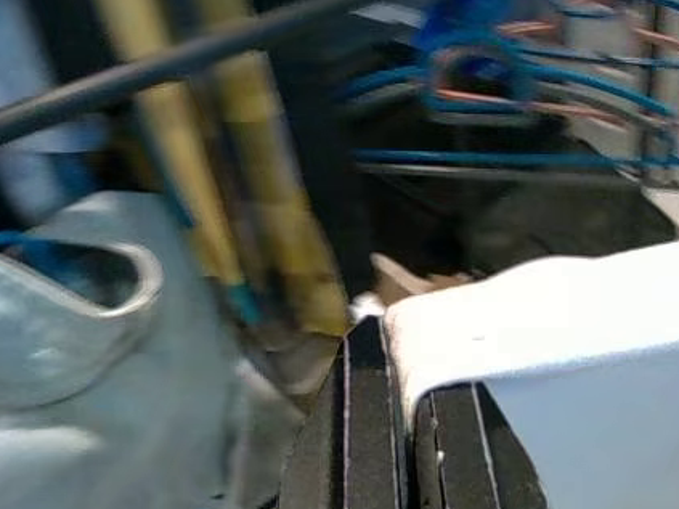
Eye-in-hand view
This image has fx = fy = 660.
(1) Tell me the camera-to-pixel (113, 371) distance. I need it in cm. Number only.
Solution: 40.7
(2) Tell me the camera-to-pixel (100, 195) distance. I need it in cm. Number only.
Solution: 48.2
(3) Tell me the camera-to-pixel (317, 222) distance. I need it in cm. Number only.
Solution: 56.1
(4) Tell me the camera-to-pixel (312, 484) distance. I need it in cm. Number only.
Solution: 7.4
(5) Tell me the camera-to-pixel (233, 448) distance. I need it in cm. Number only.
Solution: 59.6
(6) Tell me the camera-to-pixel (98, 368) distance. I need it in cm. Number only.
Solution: 39.6
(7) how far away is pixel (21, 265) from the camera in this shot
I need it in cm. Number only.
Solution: 38.6
